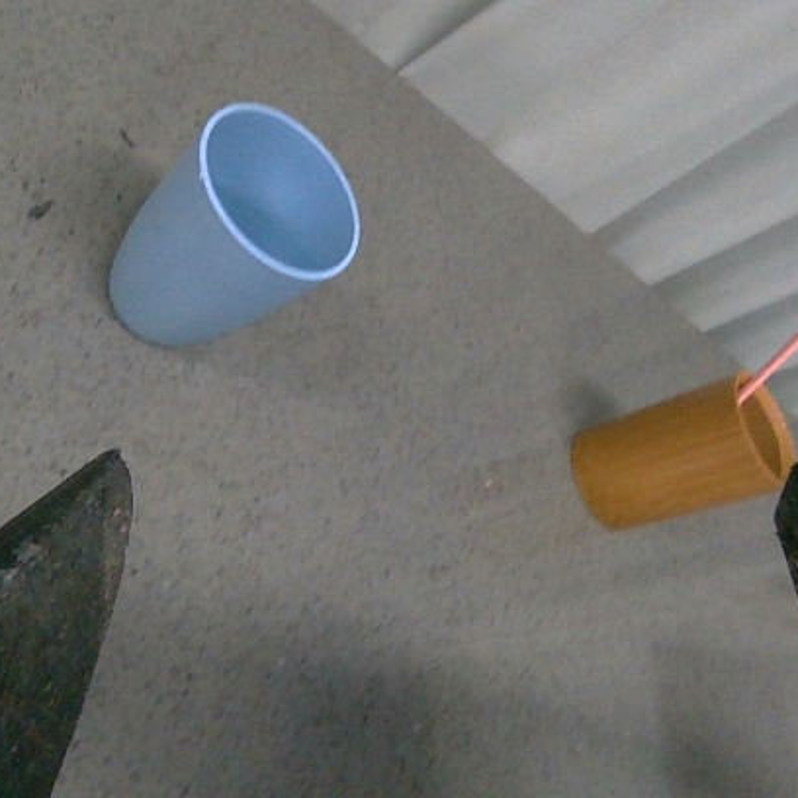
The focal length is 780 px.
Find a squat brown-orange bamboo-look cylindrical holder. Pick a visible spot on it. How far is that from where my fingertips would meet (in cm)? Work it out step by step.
Where the fingertips would meet: pixel (446, 504), depth ≈ 10.2 cm
Squat brown-orange bamboo-look cylindrical holder: pixel (699, 450), depth ≈ 50.0 cm
Ahead = object depth − fingertip depth = 50.0 − 10.2 = 39.8 cm
Right of the fingertips ≈ 19.7 cm
Down from the fingertips ≈ 5.0 cm
Total distance = √(ahead² + right² + down²) = √(39.8² + 19.7² + 5.0²) = 44.7 cm
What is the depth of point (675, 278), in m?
0.801
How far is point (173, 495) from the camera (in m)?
0.336
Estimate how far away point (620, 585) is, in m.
0.551
